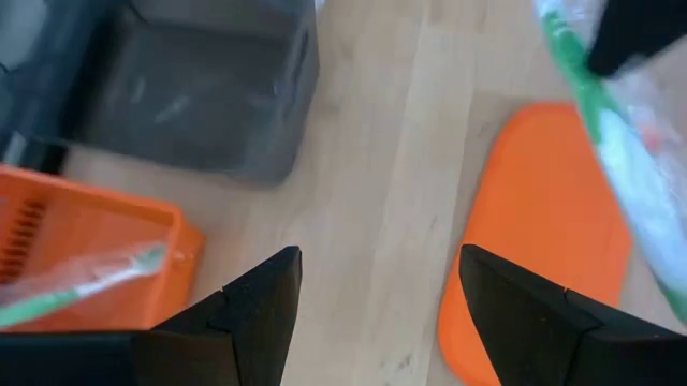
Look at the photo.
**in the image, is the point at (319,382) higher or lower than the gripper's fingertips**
Lower

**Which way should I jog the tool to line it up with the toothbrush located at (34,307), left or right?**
Left

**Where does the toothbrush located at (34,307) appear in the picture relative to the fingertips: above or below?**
Below

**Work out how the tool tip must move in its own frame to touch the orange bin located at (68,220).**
Left: 8.6 in; down: 1.9 in; forward: 5.4 in

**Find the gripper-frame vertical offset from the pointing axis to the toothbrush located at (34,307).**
Down: 3.1 in

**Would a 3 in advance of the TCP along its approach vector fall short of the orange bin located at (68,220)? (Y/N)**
Y

